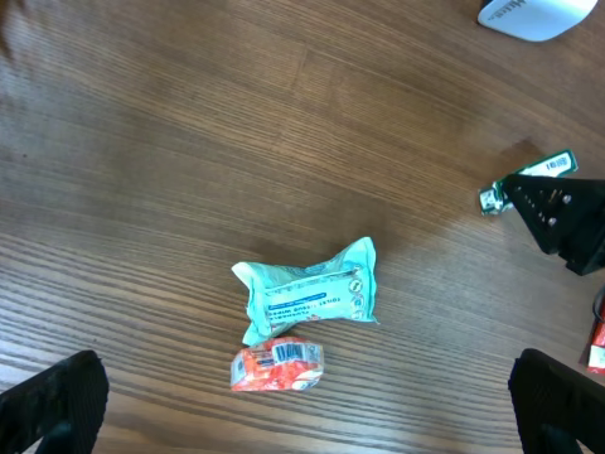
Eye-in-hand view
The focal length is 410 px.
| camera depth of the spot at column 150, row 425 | 35 cm. |
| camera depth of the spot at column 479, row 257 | 42 cm. |
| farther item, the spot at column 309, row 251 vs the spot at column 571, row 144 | The spot at column 571, row 144. |
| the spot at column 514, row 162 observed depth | 42 cm. |
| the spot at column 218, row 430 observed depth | 37 cm. |
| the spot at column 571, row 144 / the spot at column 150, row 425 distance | 51 cm. |
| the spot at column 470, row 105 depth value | 40 cm. |
